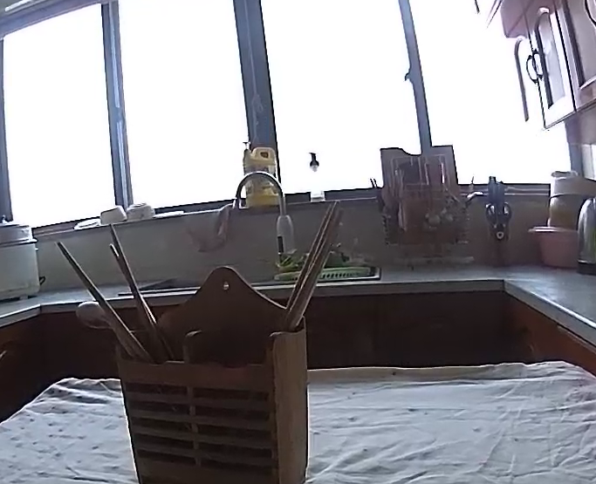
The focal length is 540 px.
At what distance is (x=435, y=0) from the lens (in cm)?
213.7

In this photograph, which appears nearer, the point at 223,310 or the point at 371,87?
the point at 223,310

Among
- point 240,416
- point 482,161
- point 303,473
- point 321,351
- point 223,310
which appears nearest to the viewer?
point 240,416

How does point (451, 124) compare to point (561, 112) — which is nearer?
point (561, 112)

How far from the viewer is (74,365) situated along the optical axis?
1.591 meters

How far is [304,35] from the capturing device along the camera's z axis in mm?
2233

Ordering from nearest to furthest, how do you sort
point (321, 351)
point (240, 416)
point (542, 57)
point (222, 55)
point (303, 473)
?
point (240, 416)
point (303, 473)
point (321, 351)
point (542, 57)
point (222, 55)

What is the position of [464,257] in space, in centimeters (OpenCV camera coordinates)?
(57.1, 3.7, 178.8)

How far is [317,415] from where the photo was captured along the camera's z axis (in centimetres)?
59.2

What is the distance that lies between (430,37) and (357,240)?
97.4 cm

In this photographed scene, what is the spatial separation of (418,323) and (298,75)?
1272 millimetres

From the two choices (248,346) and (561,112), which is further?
(561,112)

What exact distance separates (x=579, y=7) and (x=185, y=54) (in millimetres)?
1680

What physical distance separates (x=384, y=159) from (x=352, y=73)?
49.7 centimetres

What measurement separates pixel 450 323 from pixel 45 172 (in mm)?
1999

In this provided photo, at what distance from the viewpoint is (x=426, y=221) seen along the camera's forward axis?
5.822 ft

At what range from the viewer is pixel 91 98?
237.6 cm

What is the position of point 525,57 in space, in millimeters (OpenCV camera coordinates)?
(842, -703, 1780)

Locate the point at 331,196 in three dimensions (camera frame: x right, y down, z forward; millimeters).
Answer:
(129, -177, 2083)

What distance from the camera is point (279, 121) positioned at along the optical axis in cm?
224.4

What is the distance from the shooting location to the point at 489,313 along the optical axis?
4.561 feet

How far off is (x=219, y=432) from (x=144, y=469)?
9.4 centimetres

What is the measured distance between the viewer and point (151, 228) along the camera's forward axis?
2.128 meters
